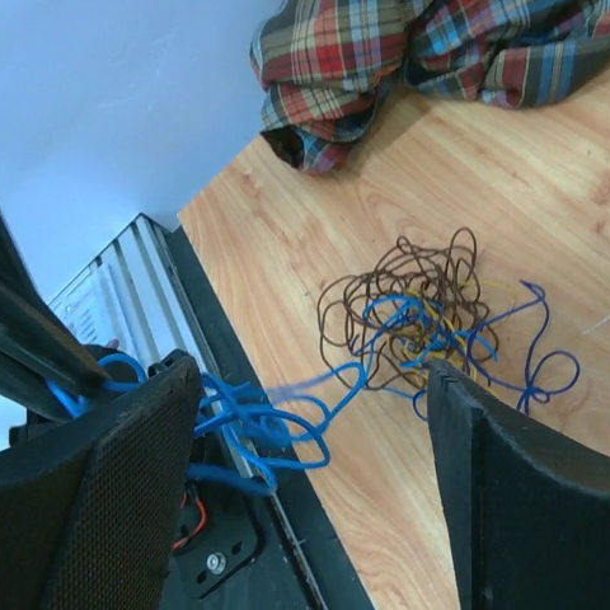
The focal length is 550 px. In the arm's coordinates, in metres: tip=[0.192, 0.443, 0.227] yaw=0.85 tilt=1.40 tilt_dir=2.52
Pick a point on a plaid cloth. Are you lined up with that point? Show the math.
Plaid cloth: pixel (508, 54)
Going straight down, the gripper lands at: (510, 495)
Offset right in the picture: about 0.054 m
Offset up in the picture: about 0.294 m
Picture right, in the arm's axes = (cos(yaw), sin(yaw)) = (cos(0.85), sin(0.85)) = (0.660, 0.751)
Picture up, in the arm's axes = (-sin(yaw), cos(yaw)) = (-0.751, 0.660)
Move = offset right * picture right + offset up * picture up = 0.054 * (0.660, 0.751) + 0.294 * (-0.751, 0.660) = (-0.185, 0.235) m
New position = tip + move = (0.192, 0.443) + (-0.185, 0.235) = (0.007, 0.678) m
Distance to move = sqrt((-0.185)^2 + 0.235^2) = 0.299 m
Lined up (within 0.02 m)? 0.299 >= 0.02, so no
